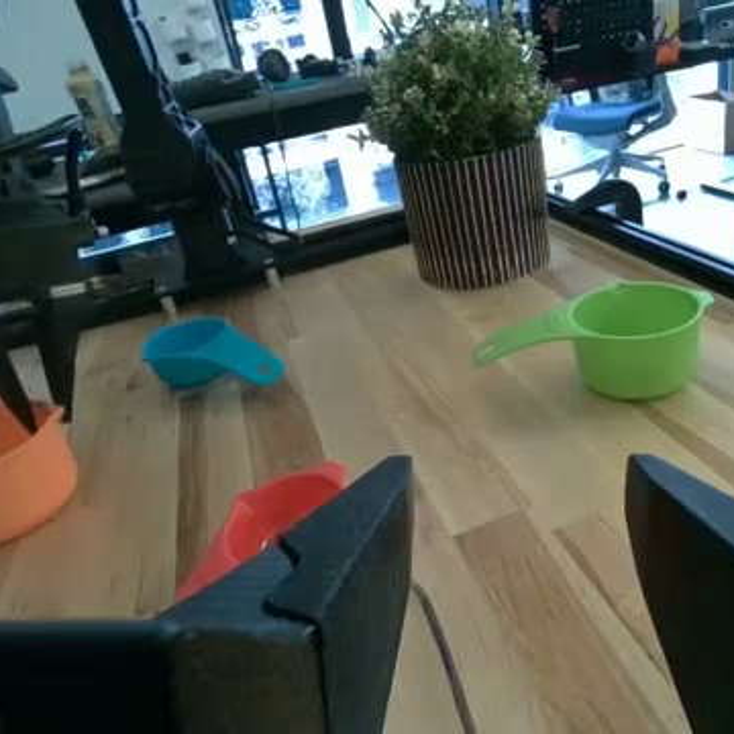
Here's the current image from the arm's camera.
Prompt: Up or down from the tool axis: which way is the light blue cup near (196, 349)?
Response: down

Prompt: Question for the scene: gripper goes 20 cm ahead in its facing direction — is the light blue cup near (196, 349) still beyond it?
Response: yes

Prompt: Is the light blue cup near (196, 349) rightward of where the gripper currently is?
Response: no

